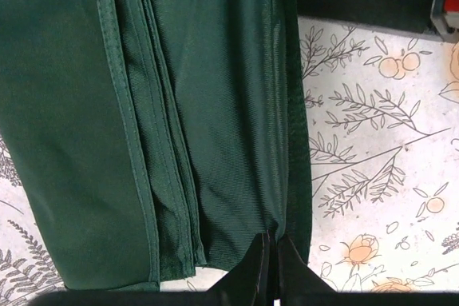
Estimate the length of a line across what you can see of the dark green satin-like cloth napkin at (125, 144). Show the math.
Physical size: about 15.7 cm
Endpoints: (5, 144), (307, 144)
Apparent size = 307 - 5 = 302 px
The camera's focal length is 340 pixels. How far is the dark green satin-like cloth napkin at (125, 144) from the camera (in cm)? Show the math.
Distance from the camera = focal length * physical size / apparent size = 340 * 15.7 / 302 = 17.7 cm
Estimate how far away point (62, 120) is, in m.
0.17
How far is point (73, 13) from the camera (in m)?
0.16
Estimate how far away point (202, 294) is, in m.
0.03
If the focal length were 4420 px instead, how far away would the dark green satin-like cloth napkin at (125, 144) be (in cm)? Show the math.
Distance from the camera = focal length * physical size / apparent size = 4420 * 15.7 / 302 = 229.8 cm
